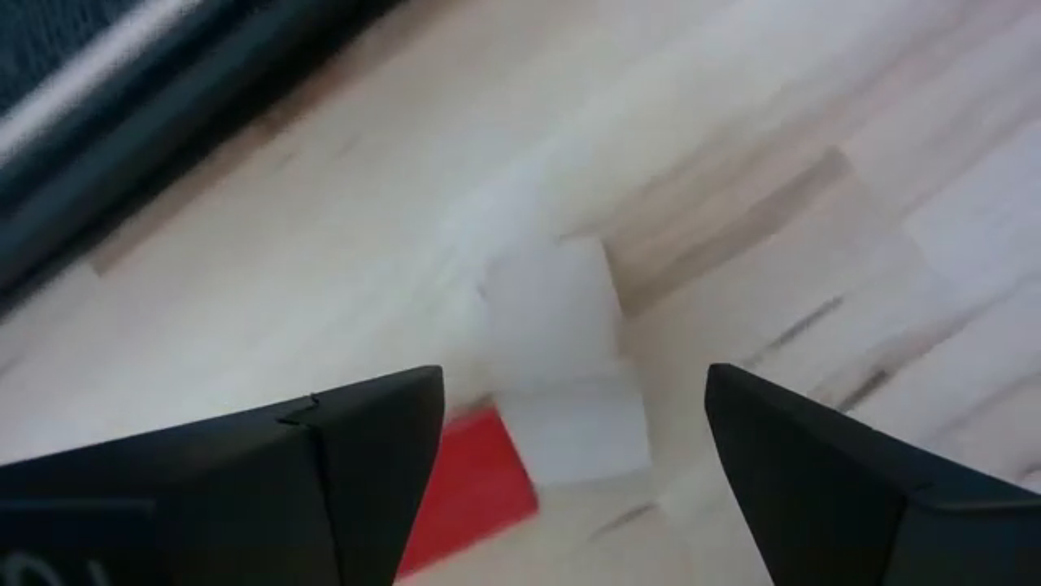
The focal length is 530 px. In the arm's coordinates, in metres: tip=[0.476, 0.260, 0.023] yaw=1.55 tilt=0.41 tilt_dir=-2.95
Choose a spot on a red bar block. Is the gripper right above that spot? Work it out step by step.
Red bar block: at (479, 498)
Going straight down, the gripper lands at: (574, 382)
Offset right in the image ≈ -0.022 m
Offset up in the image ≈ -0.028 m
Image right, in the arm's axes = (cos(yaw), sin(yaw)) = (cos(1.55), sin(1.55)) = (0.021, 1.000)
Image up, in the arm's axes = (-sin(yaw), cos(yaw)) = (-1.000, 0.021)
Move = offset right × image right + offset up × image up = -0.022 × (0.021, 1.000) + (-0.028) × (-1.000, 0.021) = (0.028, -0.023) m
Goal = tip + move = (0.476, 0.260) + (0.028, -0.023) = (0.504, 0.237) m
Distance to move = √(0.028² + (-0.023)²) = 0.036 m
Lined up (within 0.02 m)? 0.036 ≥ 0.02, so no
